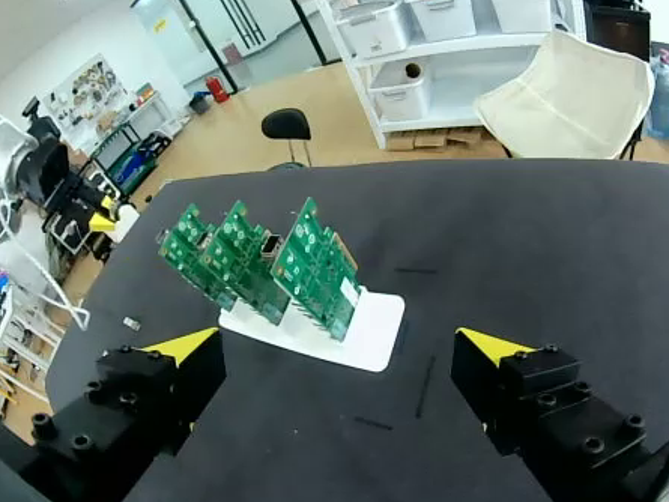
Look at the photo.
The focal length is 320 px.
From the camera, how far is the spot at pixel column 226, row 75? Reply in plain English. The camera is separated from the spot at pixel column 226, row 75 by 3710 mm.
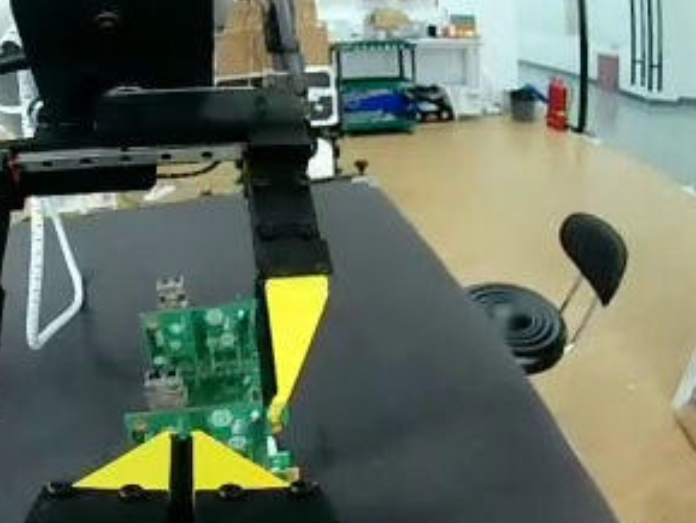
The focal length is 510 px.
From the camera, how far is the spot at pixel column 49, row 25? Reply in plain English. The camera is separated from the spot at pixel column 49, row 25 by 130 mm.
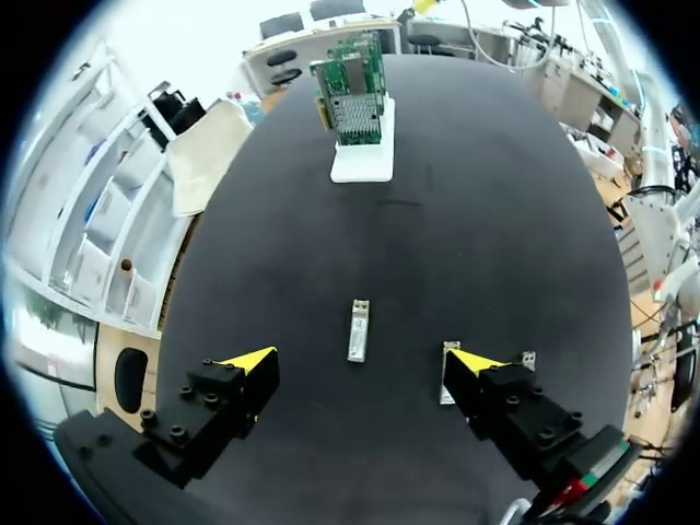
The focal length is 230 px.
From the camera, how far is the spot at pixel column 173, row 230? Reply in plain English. The camera is separated from the spot at pixel column 173, row 230 by 1193 mm.
